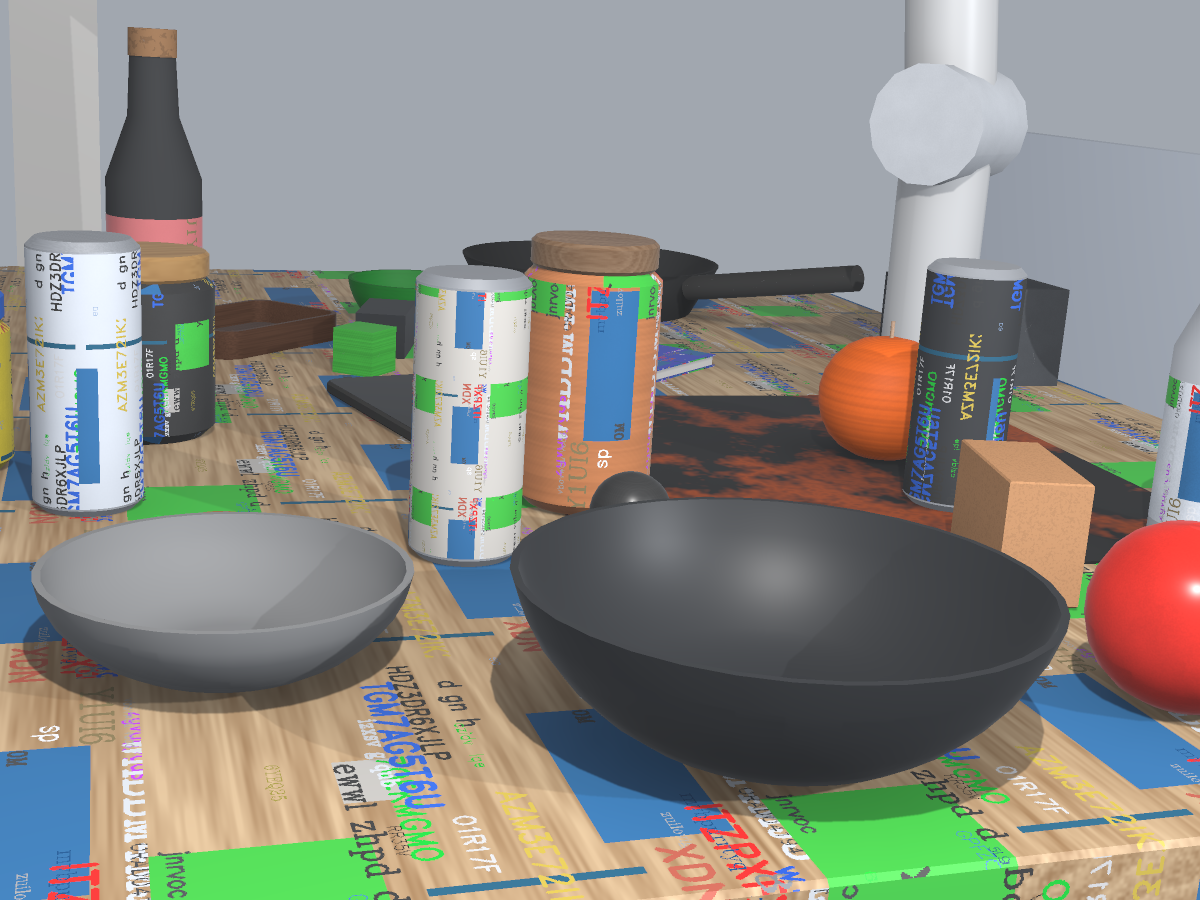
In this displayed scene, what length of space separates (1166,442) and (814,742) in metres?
0.406

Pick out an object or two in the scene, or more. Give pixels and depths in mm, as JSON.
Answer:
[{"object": "can", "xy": [468, 413], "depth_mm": 702}]

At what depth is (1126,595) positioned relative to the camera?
587 millimetres

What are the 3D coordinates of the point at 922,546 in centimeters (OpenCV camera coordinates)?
(12.8, 3.8, 62.1)

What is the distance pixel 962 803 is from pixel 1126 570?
5.03 inches

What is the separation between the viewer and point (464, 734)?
0.550 meters

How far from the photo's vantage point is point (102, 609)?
0.609 meters

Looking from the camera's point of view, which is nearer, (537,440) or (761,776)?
(761,776)

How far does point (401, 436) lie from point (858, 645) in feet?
1.353

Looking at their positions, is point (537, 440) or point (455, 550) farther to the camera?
point (537, 440)

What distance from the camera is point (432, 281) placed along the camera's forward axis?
0.695 m

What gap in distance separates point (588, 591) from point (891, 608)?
0.398ft

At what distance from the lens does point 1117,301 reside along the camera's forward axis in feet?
4.887

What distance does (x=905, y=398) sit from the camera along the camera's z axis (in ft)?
3.012

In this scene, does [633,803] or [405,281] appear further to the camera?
[405,281]

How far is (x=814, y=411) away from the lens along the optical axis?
1082 mm

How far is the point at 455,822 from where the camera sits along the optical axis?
1.602 ft

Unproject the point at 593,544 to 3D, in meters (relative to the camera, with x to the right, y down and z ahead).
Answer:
(-0.003, 0.037, 0.613)
